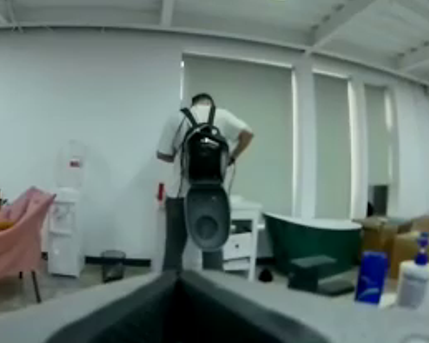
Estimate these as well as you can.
- closer to camera: pixel x=35, y=138 or pixel x=376, y=135?
- Pixel x=35, y=138.
- camera to pixel x=131, y=100 distance pls
- Approx. 8.5ft.
- Which one is more distant from the lens: pixel x=78, y=166 or pixel x=224, y=12?
- Pixel x=224, y=12.
